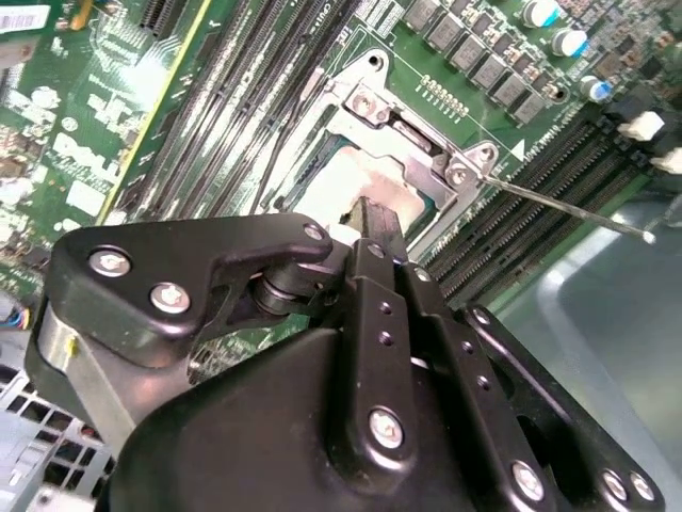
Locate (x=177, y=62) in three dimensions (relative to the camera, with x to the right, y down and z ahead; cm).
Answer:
(-4.7, -5.5, 12.2)

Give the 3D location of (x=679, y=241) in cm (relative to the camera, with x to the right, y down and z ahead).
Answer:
(12.6, -0.4, 15.4)

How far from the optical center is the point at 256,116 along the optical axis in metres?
0.159

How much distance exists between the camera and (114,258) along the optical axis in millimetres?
72

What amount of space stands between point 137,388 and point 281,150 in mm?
118

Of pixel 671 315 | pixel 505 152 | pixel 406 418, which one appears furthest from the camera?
pixel 505 152

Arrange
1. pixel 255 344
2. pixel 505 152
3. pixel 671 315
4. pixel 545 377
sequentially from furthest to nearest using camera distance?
pixel 255 344, pixel 505 152, pixel 671 315, pixel 545 377

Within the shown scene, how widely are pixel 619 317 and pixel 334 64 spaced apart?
142 mm

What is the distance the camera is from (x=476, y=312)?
123 millimetres

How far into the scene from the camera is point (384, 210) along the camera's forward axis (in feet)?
0.523

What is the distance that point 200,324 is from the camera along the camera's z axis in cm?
7.1

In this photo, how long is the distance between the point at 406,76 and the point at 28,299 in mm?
208

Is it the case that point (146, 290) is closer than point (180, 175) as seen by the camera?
Yes

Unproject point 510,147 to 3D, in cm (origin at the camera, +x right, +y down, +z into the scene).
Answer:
(6.8, -4.1, 16.6)

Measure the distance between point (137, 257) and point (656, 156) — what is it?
0.561 feet

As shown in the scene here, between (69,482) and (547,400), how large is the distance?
0.809 ft

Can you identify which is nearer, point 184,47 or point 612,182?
point 184,47

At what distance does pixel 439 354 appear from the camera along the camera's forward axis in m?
0.093

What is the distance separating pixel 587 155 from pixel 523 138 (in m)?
0.026

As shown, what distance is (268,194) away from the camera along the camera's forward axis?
176 mm

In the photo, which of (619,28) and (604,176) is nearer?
(619,28)

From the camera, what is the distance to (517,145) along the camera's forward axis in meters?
0.165

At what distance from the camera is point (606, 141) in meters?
0.159
